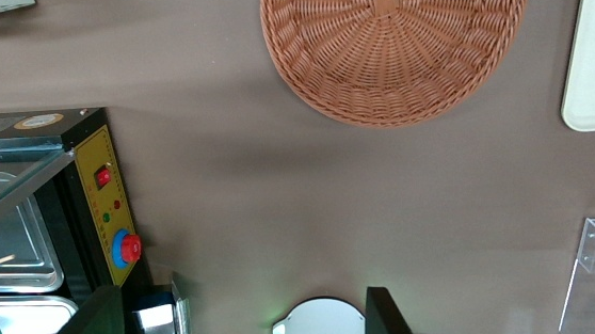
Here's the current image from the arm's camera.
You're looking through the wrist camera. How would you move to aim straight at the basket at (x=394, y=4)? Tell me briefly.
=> Go 6.1 inches right and 7.1 inches up.
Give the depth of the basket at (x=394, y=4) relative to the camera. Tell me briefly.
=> Looks like 19.6 inches.
